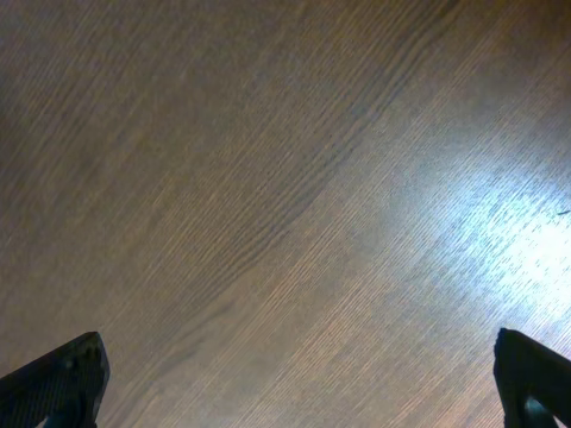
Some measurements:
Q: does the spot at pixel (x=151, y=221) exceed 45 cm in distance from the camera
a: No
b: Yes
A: a: No
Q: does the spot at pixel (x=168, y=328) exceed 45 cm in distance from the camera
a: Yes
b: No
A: b: No
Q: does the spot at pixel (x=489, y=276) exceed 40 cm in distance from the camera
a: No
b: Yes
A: a: No
